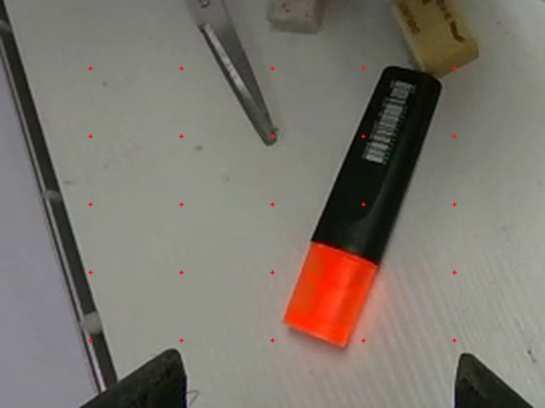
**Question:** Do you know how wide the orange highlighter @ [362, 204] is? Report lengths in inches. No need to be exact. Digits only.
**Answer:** 1

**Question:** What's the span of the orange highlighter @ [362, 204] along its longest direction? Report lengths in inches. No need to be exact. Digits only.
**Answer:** 4

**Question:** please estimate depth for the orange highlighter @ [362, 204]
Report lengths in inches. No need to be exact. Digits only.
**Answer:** 11

